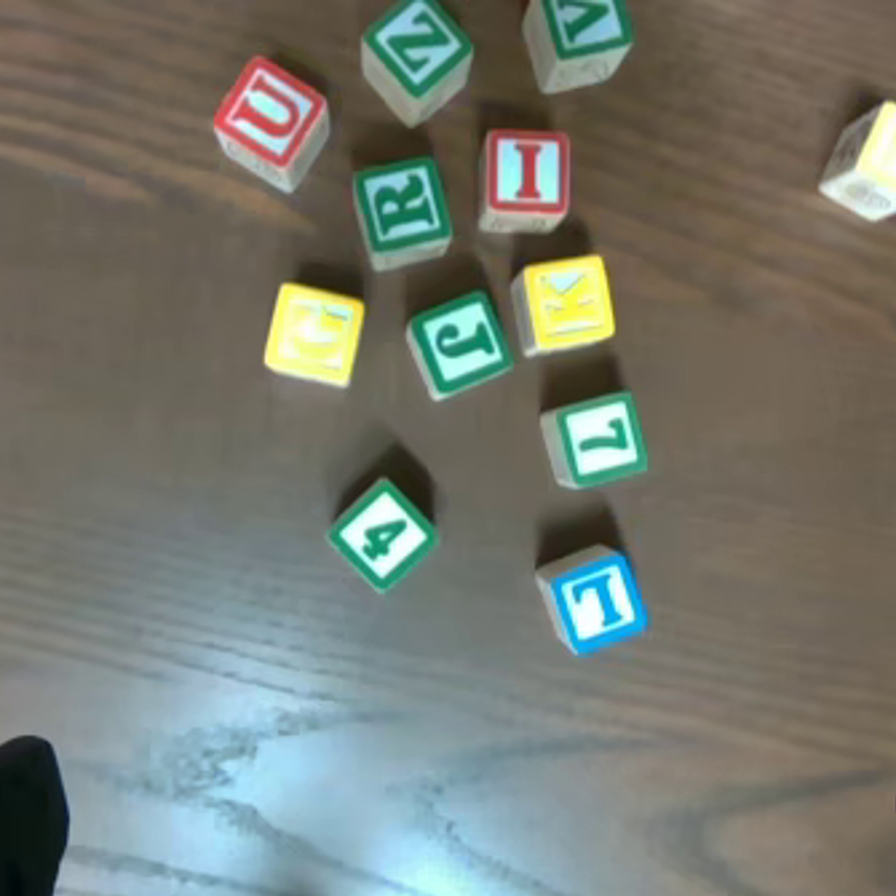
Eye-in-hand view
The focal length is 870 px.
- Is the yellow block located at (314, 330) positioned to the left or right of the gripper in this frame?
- left
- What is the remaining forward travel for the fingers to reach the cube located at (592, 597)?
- 20.0 cm
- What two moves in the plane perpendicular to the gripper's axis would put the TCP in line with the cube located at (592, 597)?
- right 4.3 cm, down 10.8 cm
